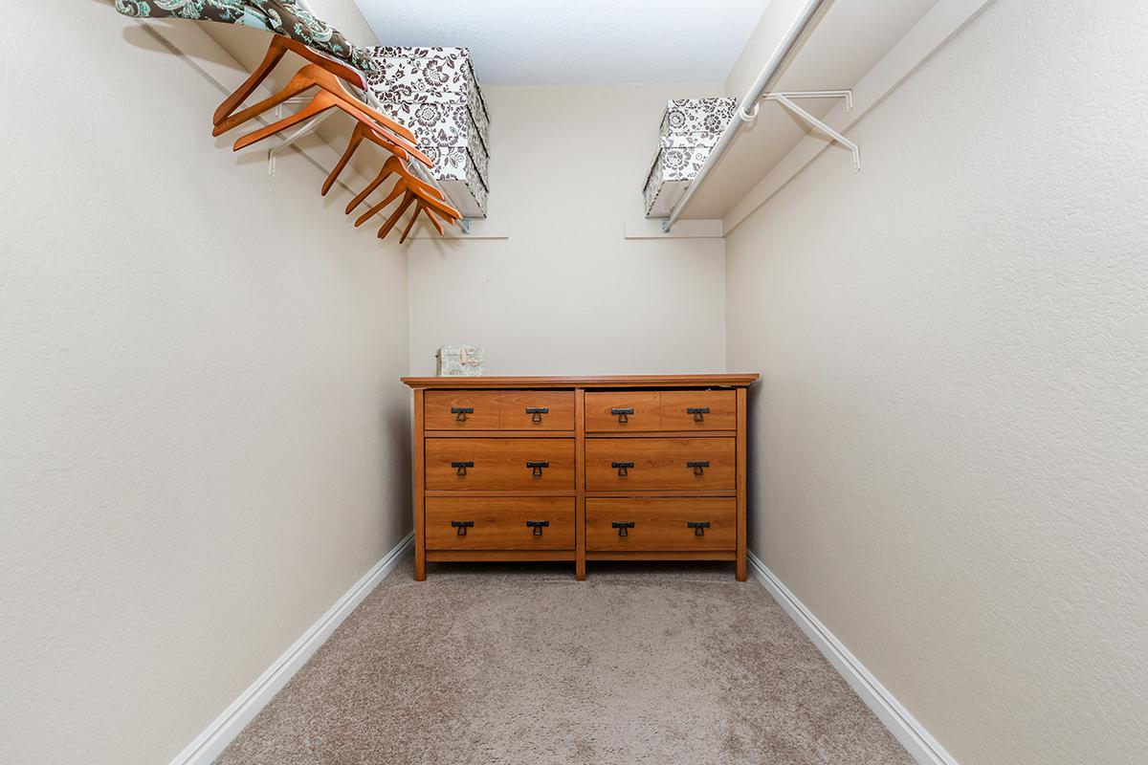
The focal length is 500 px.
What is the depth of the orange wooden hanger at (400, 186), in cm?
154.9
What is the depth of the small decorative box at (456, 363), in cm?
236.5
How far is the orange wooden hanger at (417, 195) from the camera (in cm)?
169.4
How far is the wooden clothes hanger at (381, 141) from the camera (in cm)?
136.2
